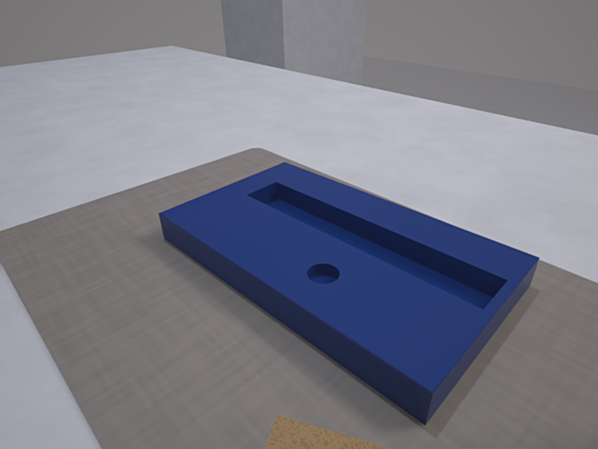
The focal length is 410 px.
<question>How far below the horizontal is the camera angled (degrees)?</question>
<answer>31°</answer>
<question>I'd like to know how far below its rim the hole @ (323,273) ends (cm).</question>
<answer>0.8 cm</answer>
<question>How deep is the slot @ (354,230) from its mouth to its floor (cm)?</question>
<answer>1.5 cm</answer>
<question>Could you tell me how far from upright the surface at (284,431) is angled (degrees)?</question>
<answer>90°</answer>
